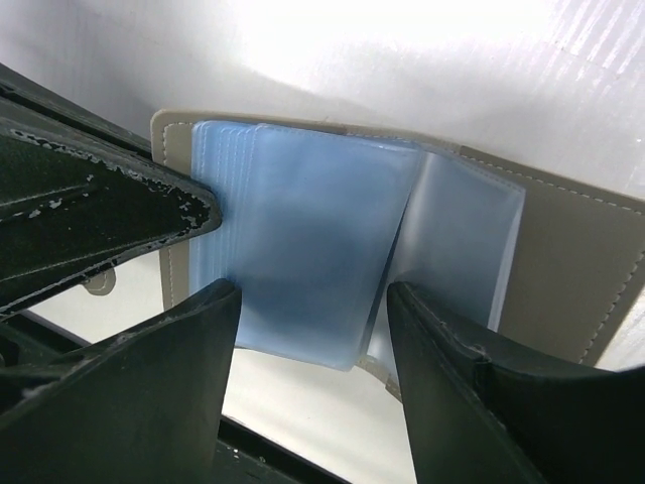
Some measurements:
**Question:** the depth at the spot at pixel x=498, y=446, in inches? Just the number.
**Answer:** 2.6

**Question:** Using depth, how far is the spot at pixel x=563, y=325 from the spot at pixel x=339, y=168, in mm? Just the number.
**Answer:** 113

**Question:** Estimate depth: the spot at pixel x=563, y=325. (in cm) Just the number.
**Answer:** 15.9

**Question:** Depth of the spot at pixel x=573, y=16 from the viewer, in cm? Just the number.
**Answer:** 12.1

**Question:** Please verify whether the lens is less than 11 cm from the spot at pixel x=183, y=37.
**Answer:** no

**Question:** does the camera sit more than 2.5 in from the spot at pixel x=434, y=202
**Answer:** yes

